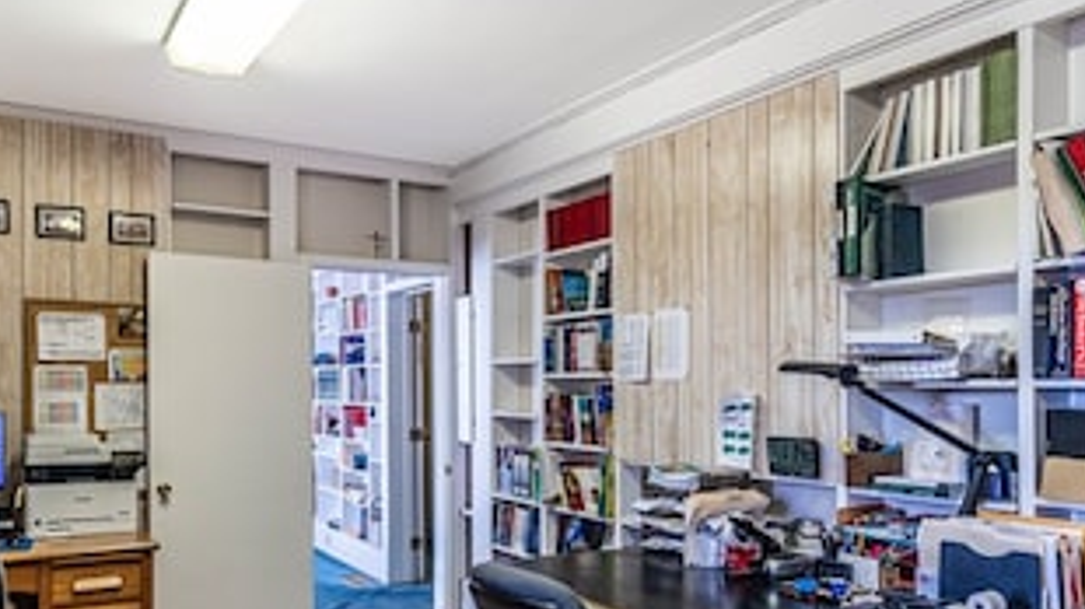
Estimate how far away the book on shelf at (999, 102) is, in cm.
262.3
